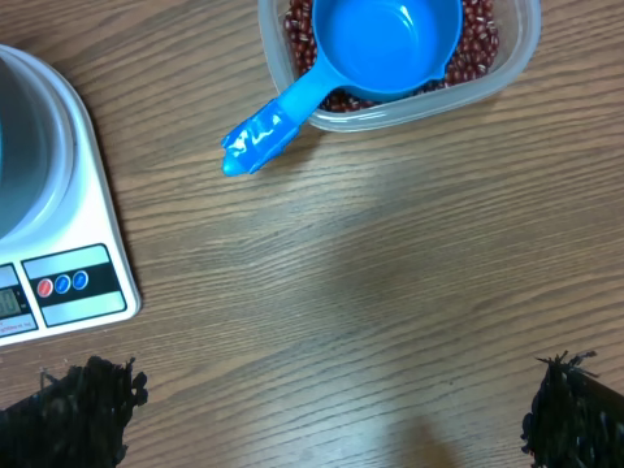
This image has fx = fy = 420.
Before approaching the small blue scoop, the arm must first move 3.1 cm to the right and 7.2 cm up.
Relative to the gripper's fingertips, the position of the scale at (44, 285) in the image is higher.
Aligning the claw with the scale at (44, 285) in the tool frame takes 22.3 cm to the left and 9.8 cm down.
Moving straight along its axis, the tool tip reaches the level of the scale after 19.9 cm.
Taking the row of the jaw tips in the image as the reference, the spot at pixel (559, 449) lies below it.
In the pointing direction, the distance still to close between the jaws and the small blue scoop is 22.3 cm.
